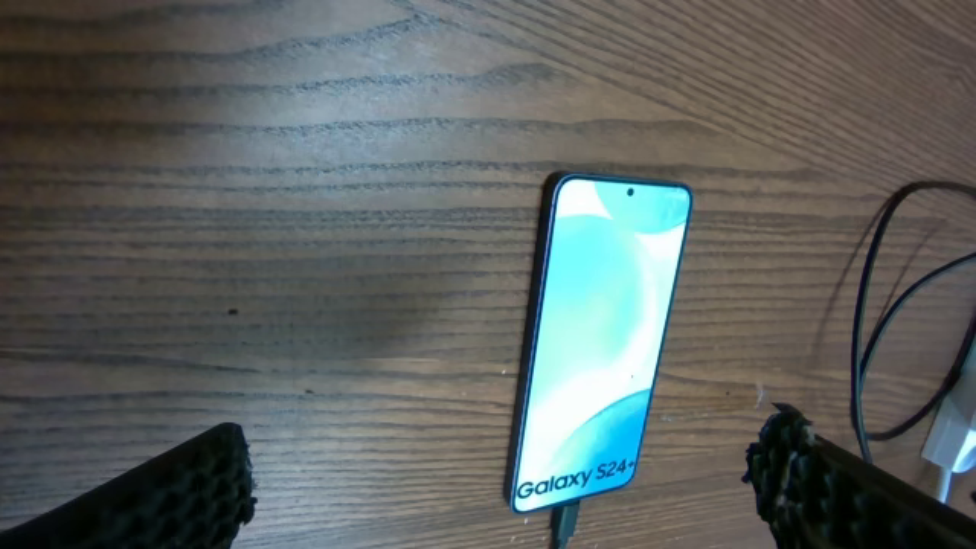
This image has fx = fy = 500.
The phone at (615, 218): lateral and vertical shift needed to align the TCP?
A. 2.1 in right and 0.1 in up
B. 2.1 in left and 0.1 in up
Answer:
A
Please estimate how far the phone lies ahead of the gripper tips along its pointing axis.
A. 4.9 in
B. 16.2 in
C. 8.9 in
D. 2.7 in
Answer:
A
